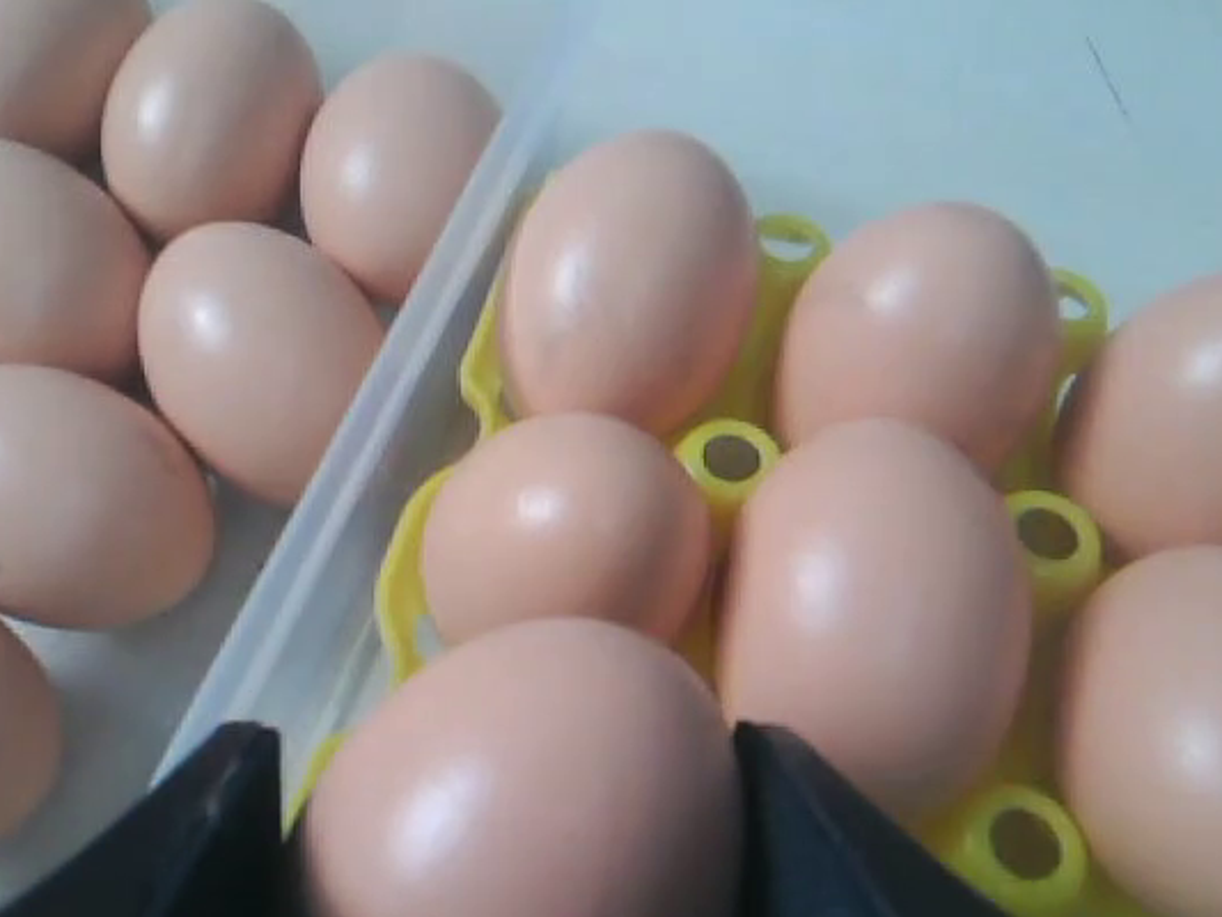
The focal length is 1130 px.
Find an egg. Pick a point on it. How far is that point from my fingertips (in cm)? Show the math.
Where the fingertips would meet: pixel (510, 802), depth: about 12.0 cm
Egg: pixel (514, 849), depth: about 9.4 cm
Ahead = object depth - fingertip depth = 9.4 - 12.0 = -2.6 cm
Right of the fingertips: about 0.0 cm
Down from the fingertips: about -0.3 cm
Total distance = sqrt(ahead^2 + right^2 + down^2) = sqrt((-2.6)^2 + 0.0^2 + (-0.3)^2) = 2.6 cm
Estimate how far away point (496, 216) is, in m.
0.187
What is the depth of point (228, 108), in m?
0.216
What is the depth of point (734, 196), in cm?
18.1
